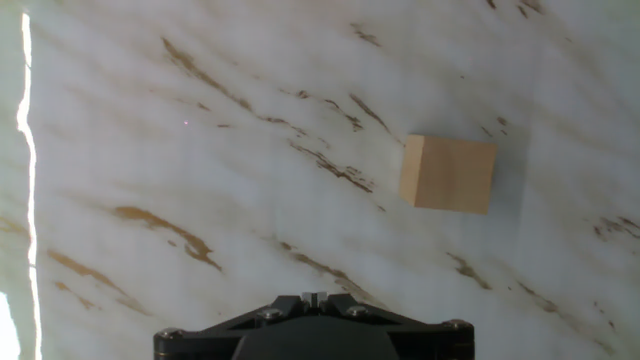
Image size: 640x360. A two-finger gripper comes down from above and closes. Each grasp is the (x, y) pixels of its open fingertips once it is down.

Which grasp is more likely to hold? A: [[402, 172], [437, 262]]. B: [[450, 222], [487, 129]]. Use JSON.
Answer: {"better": "B", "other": "finger_hits_object"}

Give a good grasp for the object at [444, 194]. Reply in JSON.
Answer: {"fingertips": [[444, 121], [445, 220]]}

